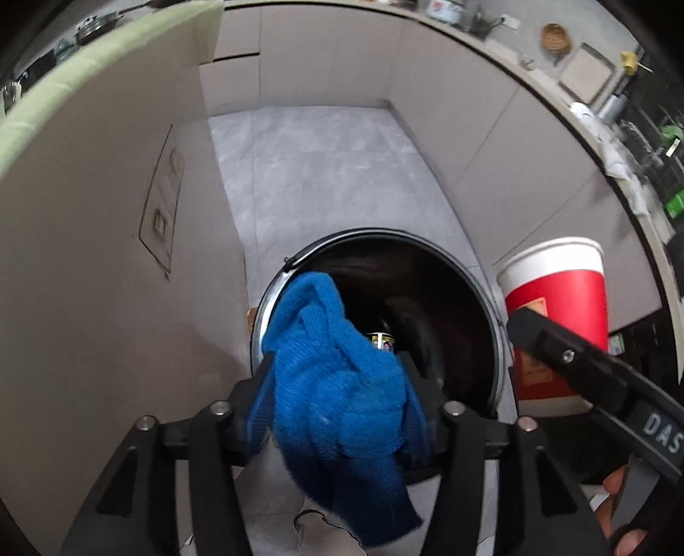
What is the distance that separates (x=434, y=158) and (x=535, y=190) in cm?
66.8

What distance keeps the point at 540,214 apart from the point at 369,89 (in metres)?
1.348

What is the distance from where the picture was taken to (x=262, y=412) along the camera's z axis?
0.079 metres

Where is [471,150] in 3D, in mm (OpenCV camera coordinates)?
(614, -631, 918)

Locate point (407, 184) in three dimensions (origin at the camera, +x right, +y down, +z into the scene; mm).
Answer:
(378, -550, 1219)

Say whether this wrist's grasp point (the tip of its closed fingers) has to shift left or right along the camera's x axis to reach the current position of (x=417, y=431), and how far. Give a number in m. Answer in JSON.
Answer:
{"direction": "right", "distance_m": 0.027}

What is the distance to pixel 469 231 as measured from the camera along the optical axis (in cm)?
110.4

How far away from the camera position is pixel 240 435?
0.215ft

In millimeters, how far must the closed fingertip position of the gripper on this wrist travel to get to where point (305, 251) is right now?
125

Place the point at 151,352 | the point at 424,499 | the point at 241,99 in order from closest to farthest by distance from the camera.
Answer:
the point at 151,352 → the point at 424,499 → the point at 241,99

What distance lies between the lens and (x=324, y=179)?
115.5cm

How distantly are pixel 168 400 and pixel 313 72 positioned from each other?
1.727m

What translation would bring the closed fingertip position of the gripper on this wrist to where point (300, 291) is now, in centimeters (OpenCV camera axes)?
(-1.7, -3.5, 0.4)

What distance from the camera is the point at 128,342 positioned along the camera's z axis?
14.1cm

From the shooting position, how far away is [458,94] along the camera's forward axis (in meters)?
0.842

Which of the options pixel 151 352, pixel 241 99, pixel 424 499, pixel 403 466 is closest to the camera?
pixel 403 466

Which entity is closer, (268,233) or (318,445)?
(318,445)

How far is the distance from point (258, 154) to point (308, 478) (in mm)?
1396

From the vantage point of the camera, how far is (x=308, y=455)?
81mm

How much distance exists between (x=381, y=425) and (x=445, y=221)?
126.6 centimetres

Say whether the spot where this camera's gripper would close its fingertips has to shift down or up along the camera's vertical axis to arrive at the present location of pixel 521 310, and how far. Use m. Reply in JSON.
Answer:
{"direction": "up", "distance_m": 0.026}

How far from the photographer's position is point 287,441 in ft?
0.271

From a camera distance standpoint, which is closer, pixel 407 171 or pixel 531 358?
pixel 531 358

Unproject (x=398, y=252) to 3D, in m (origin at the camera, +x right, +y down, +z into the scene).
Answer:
(0.069, -0.041, 0.268)

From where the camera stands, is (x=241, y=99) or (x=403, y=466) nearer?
(x=403, y=466)

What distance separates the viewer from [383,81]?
1272 mm

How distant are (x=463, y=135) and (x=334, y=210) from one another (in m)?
0.712
